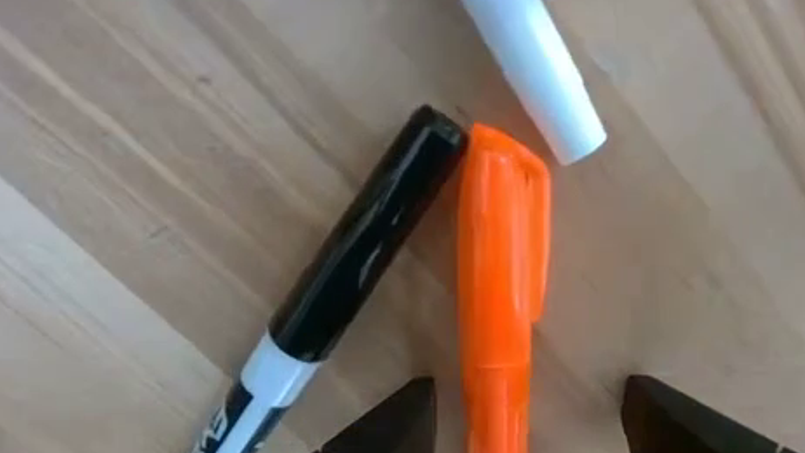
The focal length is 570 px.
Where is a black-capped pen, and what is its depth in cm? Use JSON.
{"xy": [335, 302], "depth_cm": 9.5}
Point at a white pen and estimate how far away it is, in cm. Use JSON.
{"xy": [525, 67], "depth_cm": 8.8}
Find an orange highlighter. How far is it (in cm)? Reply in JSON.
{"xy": [500, 337], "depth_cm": 9.6}
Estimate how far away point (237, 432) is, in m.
0.106
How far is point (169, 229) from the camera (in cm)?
10.2
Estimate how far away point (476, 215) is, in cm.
9.0
